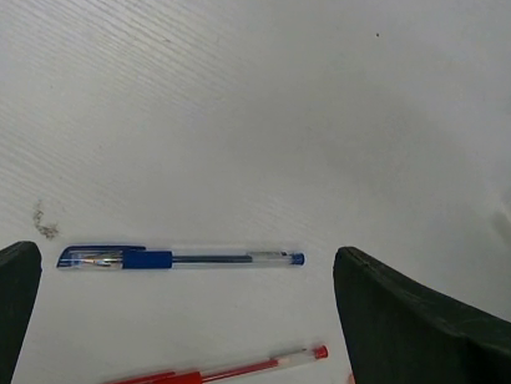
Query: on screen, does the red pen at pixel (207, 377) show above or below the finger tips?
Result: below
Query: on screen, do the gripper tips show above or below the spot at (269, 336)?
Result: above
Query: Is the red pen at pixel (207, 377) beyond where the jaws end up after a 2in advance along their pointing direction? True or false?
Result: false
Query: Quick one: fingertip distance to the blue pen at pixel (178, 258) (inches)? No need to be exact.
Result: 6in
